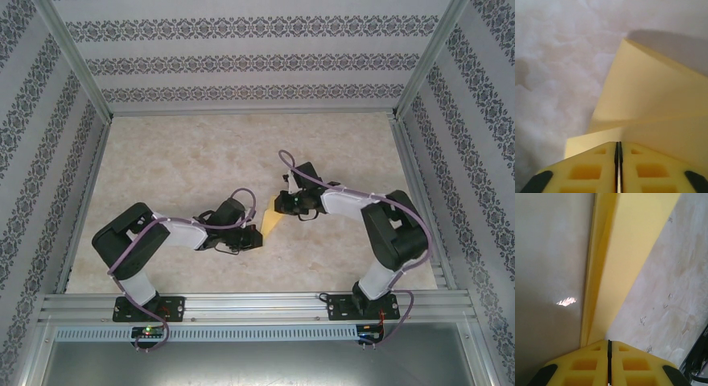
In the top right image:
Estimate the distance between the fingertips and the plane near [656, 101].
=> Approx. 3.4 centimetres.
